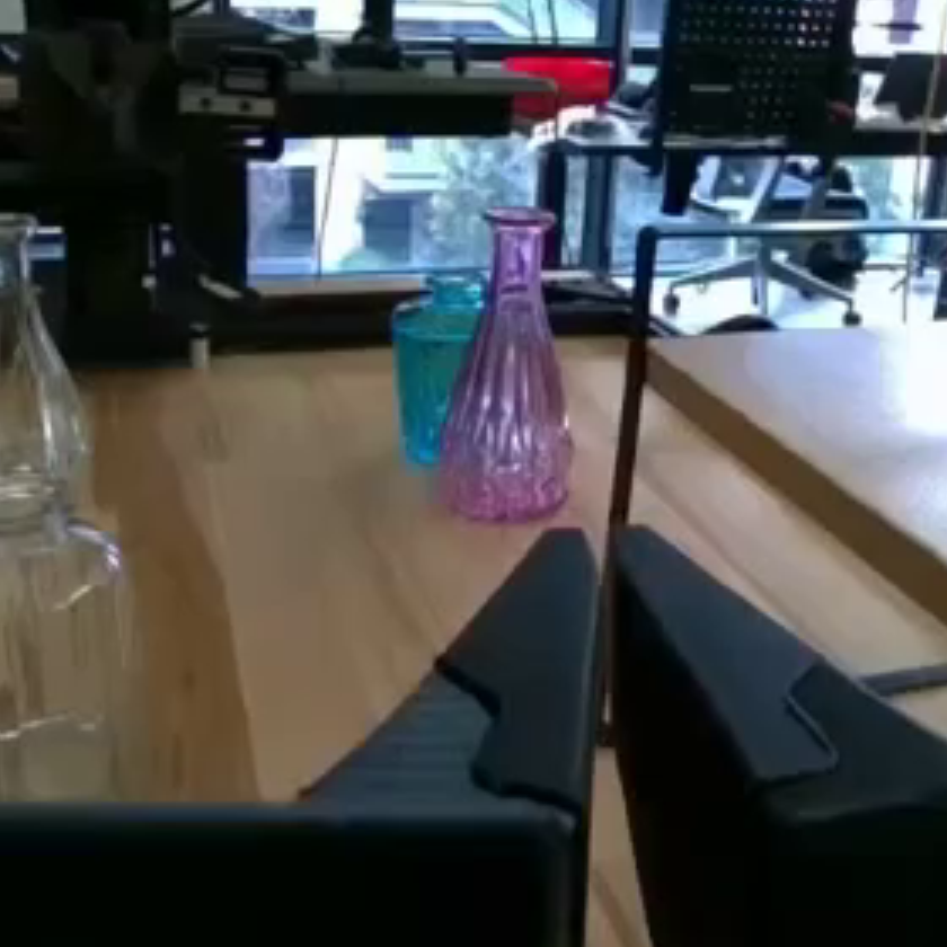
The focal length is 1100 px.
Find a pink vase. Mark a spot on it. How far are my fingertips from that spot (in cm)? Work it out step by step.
Where the fingertips would meet: at (601, 571), depth ≈ 10.9 cm
Pink vase: at (509, 431), depth ≈ 52.5 cm
Ahead = object depth - fingertip depth = 52.5 - 10.9 = 41.6 cm
Right of the fingertips ≈ -0.4 cm
Down from the fingertips ≈ 0.4 cm
Straight-line distance = √(ahead² + right² + down²) = √(41.6² + (-0.4)² + 0.4²) = 41.6 cm
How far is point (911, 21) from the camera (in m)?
3.98
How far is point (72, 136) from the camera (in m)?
0.51
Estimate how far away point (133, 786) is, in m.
0.35
